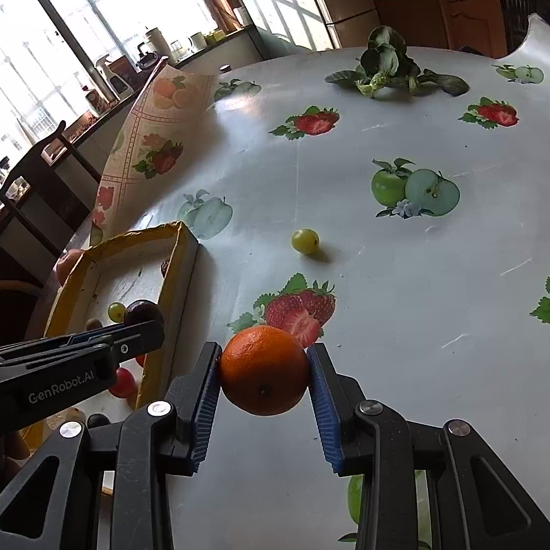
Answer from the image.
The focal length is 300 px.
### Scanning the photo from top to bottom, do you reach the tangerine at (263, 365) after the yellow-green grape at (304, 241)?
yes

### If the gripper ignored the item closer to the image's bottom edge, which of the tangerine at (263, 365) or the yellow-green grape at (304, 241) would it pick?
the yellow-green grape

